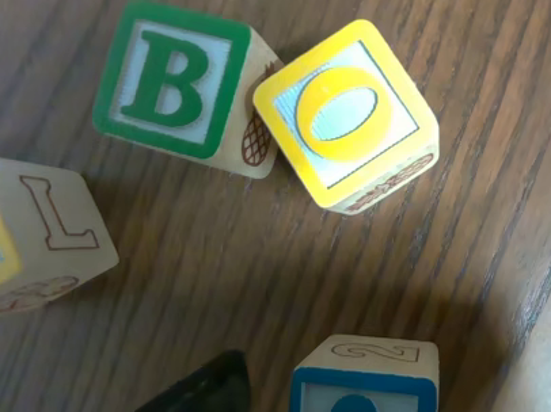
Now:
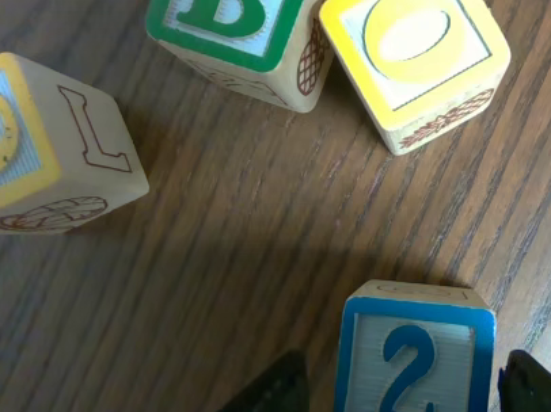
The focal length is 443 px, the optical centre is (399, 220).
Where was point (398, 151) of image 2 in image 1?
[349, 213]
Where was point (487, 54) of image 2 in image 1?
[416, 128]
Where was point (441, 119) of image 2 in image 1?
[383, 186]
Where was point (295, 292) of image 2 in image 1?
[262, 352]
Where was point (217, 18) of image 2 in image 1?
[158, 109]
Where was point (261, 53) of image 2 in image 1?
[201, 140]
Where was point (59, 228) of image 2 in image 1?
[34, 304]
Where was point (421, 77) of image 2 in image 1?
[353, 155]
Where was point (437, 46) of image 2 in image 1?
[366, 123]
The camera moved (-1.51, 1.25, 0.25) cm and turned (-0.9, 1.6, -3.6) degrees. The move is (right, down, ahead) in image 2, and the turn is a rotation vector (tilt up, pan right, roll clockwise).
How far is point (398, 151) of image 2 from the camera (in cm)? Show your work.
Match in image 1: (349, 213)
Lens distortion: small
Corrected for the turn = (349, 213) rotated by (0.9, -1.6, 3.6) degrees = (337, 202)
Parallax in x = 337 - 398 = -61 px
Pixels from centre = 337 - 399 = -62 px
Depth = (focal length * move right - pixels from centre * move ahead) / parallax = (443 * (-1.51) - (-62) * 0.25) / (-61) = (-668.93 - (-15.5)) / (-61) = -653.43 / (-61) = 10.7 cm
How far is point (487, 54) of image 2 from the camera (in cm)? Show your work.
Match in image 1: (416, 128)
Lens distortion: small
Corrected for the turn = (416, 128) rotated by (0.9, -1.6, 3.6) degrees = (410, 122)
Parallax in x = 410 - 487 = -77 px
Pixels from centre = 410 - 399 = 11 px
Depth = (focal length * move right - pixels from centre * move ahead) / parallax = (443 * (-1.51) - 11 * 0.25) / (-77) = (-668.93 - 2.75) / (-77) = -671.68 / (-77) = 8.7 cm
